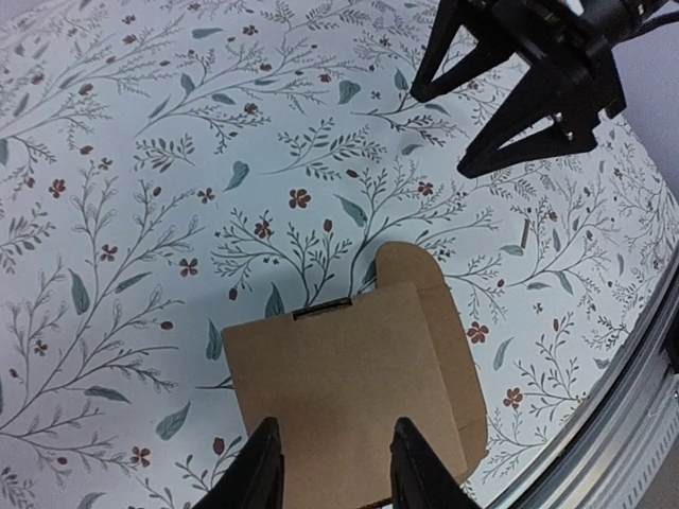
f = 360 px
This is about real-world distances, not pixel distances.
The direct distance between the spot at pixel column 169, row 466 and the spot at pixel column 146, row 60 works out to 34.0 centimeters.
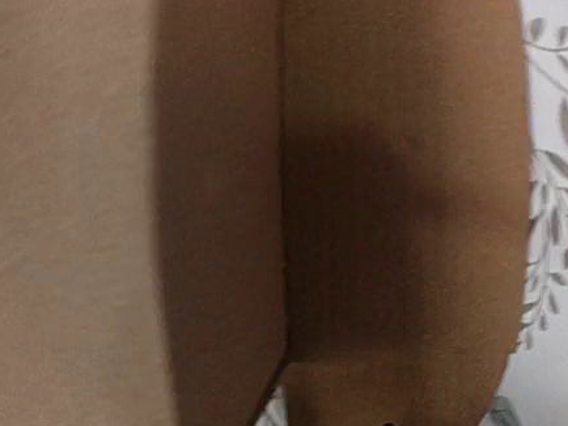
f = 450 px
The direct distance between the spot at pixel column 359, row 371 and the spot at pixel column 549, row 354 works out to 4.9 centimeters.
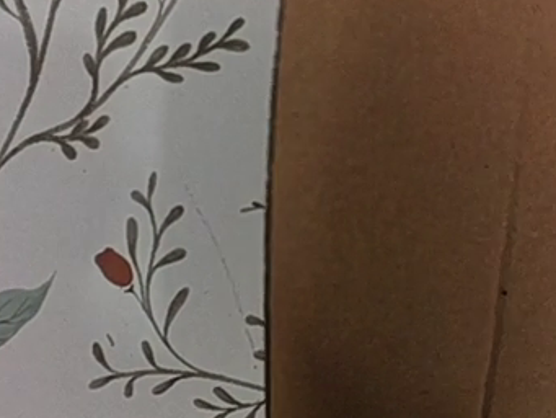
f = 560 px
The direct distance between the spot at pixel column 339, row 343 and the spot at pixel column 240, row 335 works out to 6.9 centimeters.
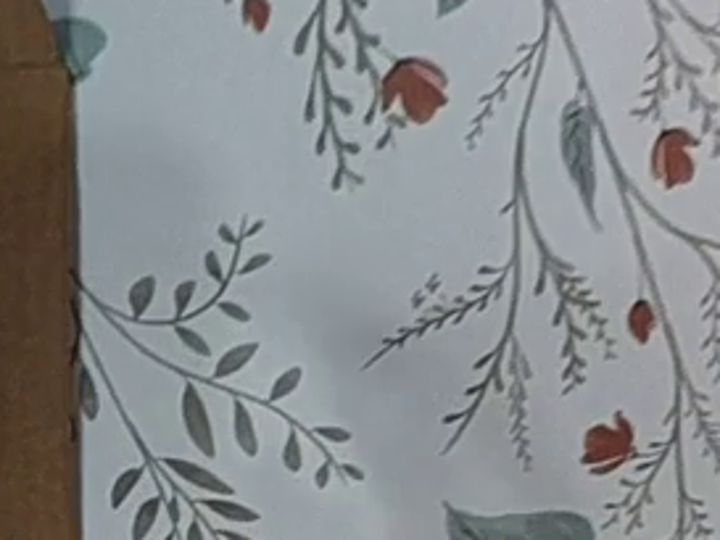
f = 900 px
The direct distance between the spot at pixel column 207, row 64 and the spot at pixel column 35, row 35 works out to 3.0 centimeters.
